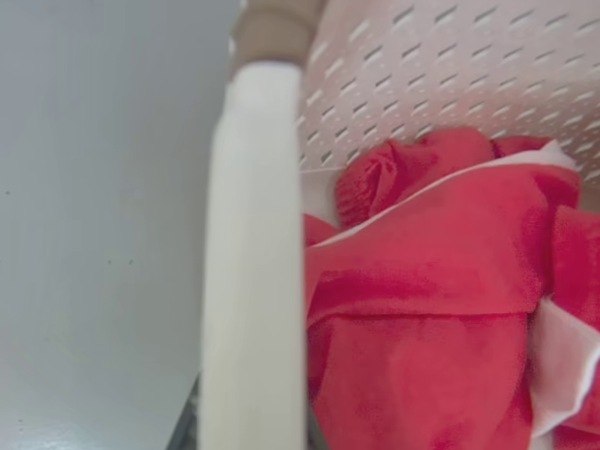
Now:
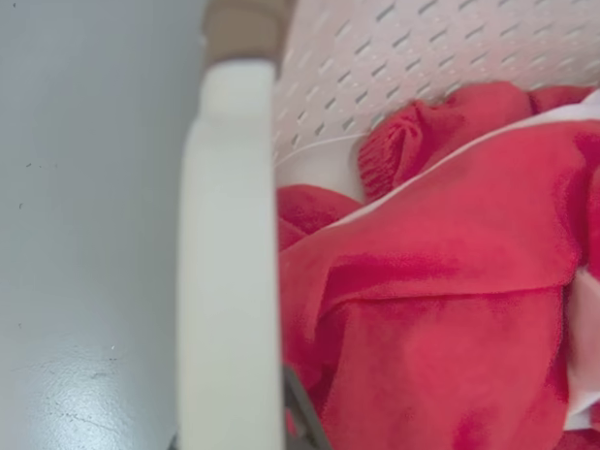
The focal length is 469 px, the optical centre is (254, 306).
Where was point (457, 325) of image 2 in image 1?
moved
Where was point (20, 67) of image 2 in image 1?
out of view
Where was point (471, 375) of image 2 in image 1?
moved
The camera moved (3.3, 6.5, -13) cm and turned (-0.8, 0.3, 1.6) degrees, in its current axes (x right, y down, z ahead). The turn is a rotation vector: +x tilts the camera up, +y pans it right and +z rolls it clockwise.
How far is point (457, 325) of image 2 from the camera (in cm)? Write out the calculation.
Same point in image 1: it moved, so can't triangulate
Depth by eye ≈ 12.3 cm
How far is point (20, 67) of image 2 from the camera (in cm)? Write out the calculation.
Same point in image 1: out of view, so can't triangulate
Depth by eye ≈ 30.1 cm
